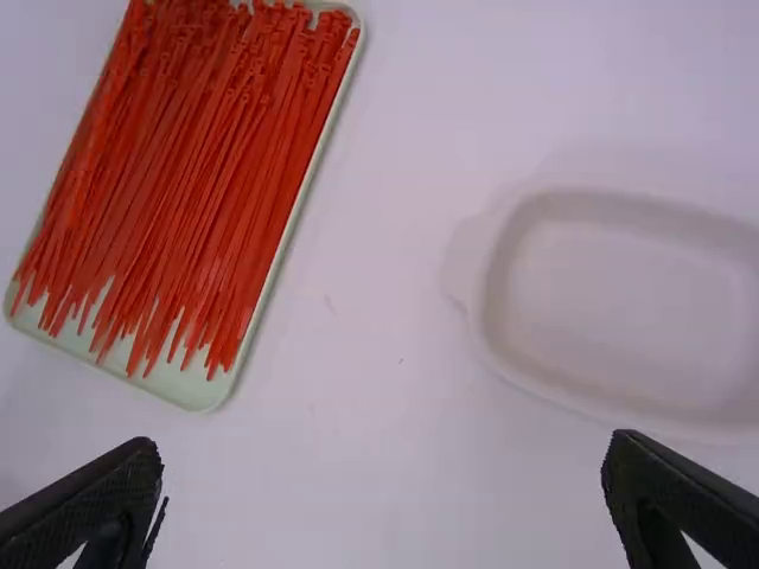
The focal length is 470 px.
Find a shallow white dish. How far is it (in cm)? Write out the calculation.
Position in the image: (610, 301)
Edge pixels: (590, 413), (628, 189)
Size in the image = sqrt((628 - 590)^2 + (413 - 189)^2) = 227 px
Real size: about 14.6 cm
Distance from the camera = focal length * real size / size in the image = 470 * 14.6 / 227 = 30.2 cm
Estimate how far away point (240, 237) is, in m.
0.394
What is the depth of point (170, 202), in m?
0.420
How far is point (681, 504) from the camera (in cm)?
7.1
